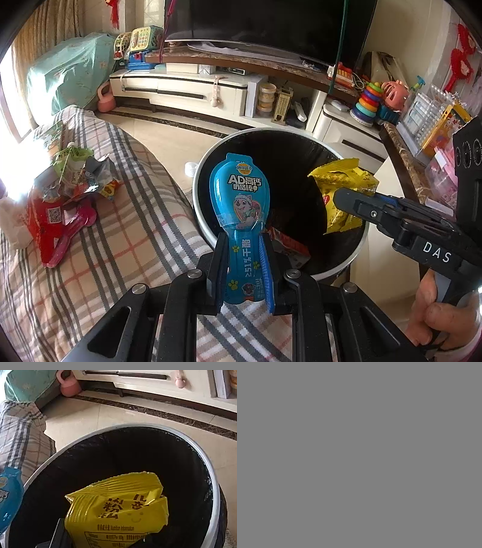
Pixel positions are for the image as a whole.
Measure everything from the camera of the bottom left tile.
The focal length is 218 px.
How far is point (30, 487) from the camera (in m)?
0.234
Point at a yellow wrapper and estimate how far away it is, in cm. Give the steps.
Position in the image: (114, 516)
Endpoints: (68, 534), (161, 529)
Apparent span = sqrt((161 - 68)^2 + (534 - 529)^2) = 93 px
True span: about 4.5 cm
Depth = focal length * true span / apparent span = 218 * 4.5 / 93 = 10.5 cm
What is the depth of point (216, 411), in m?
0.863
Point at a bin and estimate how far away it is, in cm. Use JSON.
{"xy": [217, 505], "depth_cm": 12.7}
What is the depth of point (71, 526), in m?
0.103
